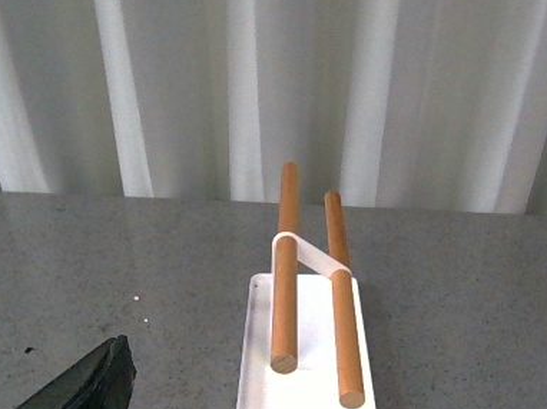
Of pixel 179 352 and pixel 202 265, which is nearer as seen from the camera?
pixel 179 352

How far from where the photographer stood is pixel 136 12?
62.0cm

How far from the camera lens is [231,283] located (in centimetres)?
58.4

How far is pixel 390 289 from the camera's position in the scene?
22.80 inches

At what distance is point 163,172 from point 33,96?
17.1 cm

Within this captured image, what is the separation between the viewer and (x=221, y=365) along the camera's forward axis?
0.479 meters

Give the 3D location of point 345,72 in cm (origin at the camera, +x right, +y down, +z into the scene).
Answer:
(8.4, -15.2, 66.6)

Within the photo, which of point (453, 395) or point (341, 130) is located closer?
point (453, 395)

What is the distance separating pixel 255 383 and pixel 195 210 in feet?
1.023

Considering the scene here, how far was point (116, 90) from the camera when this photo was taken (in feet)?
2.185

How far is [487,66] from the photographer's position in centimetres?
64.8

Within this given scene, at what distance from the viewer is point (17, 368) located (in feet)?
1.558

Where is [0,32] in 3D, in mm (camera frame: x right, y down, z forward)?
(-292, -185, 641)

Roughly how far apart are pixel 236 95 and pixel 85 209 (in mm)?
238

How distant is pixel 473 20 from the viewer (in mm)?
627

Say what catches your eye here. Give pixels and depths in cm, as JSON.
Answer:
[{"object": "desktop", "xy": [536, 363], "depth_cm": 48.1}]

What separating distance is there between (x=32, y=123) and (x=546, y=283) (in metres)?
0.615

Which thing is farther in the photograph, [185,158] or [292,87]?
[185,158]
